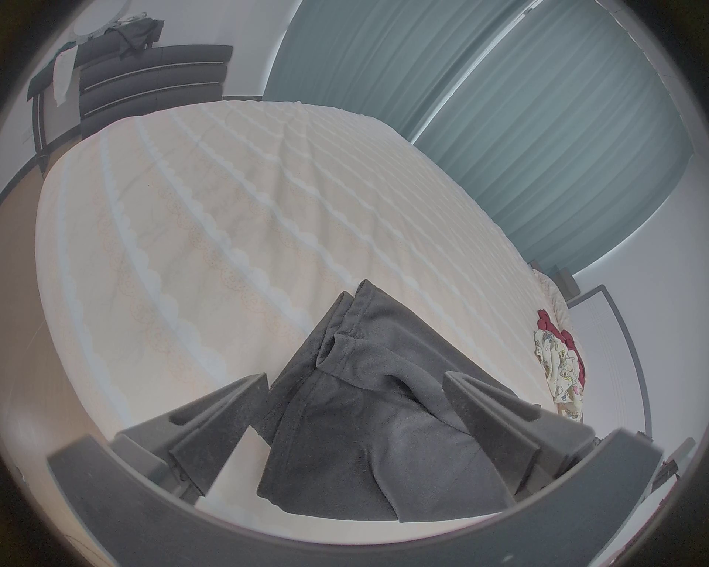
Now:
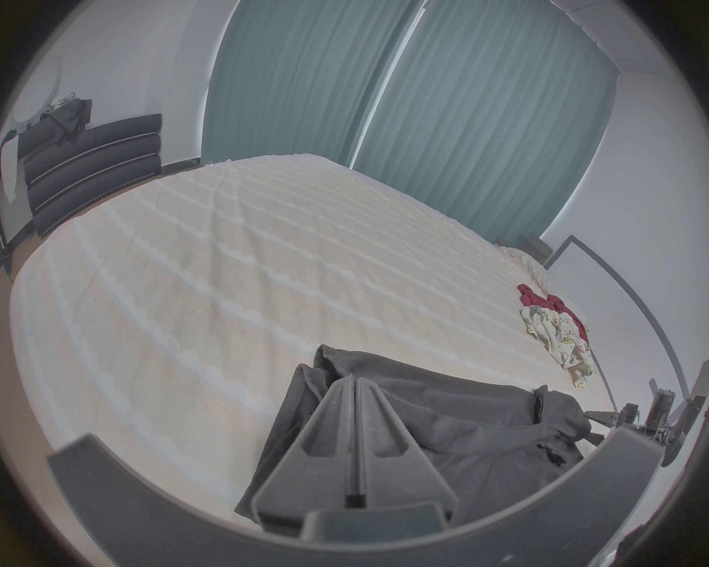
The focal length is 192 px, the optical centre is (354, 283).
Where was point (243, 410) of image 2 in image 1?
[281, 318]
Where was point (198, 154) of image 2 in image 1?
[261, 93]
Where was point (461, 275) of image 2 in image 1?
[493, 277]
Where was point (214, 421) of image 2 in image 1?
[249, 320]
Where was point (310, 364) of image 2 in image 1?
[352, 295]
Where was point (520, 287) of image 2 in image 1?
[540, 312]
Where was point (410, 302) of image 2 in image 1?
[446, 279]
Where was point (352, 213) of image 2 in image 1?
[408, 184]
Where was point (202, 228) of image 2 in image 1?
[270, 151]
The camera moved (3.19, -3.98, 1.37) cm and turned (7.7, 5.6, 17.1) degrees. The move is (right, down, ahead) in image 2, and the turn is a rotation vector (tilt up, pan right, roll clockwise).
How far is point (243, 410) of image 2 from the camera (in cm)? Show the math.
In image 1: (281, 318)
Lens distortion: too large to triangulate
Estimated depth ≈ 13.2 cm
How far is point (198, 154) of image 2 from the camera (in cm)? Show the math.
In image 1: (261, 93)
Lens distortion: too large to triangulate
Estimated depth ≈ 138.0 cm
